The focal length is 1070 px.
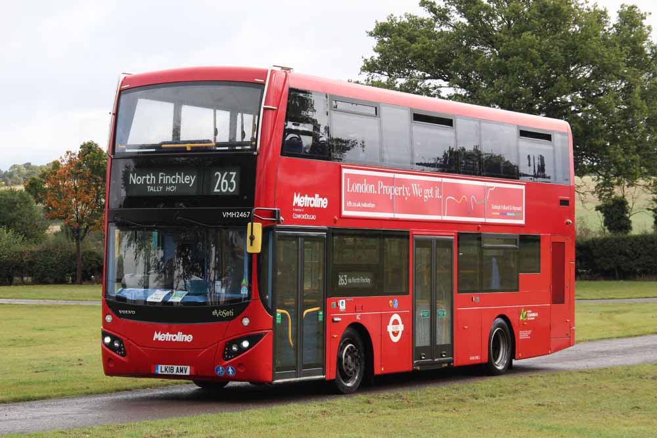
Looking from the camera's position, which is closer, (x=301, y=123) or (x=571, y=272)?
(x=301, y=123)

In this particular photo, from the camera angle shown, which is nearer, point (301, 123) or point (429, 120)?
point (301, 123)

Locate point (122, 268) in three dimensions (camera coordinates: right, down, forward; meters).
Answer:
(-2.83, 0.68, 14.70)

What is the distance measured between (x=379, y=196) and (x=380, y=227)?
0.48 metres

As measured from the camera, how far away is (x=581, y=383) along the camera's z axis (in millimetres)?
16891

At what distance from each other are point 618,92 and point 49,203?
107ft

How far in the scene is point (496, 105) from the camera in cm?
5006

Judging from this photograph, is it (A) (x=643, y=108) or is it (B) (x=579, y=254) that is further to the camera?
(B) (x=579, y=254)

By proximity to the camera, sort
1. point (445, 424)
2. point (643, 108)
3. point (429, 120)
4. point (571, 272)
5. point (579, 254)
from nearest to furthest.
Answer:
point (445, 424) < point (429, 120) < point (571, 272) < point (643, 108) < point (579, 254)

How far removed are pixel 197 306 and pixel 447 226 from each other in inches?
221

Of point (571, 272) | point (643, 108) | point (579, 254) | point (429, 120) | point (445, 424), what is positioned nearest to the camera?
point (445, 424)

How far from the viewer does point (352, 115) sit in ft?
52.6

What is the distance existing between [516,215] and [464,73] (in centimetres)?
3379

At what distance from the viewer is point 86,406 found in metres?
14.2

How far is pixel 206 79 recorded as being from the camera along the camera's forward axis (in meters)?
14.7

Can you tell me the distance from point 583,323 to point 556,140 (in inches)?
519

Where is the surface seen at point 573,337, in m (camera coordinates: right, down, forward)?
(5.00, 2.42, 21.88)

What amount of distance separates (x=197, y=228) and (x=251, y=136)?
145 cm

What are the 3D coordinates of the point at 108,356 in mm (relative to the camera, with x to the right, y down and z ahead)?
(-3048, 1908, 14812)

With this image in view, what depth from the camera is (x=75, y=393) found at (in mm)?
16016

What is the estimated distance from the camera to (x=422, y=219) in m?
17.6

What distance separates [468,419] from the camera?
1266 cm

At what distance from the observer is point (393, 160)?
16891mm
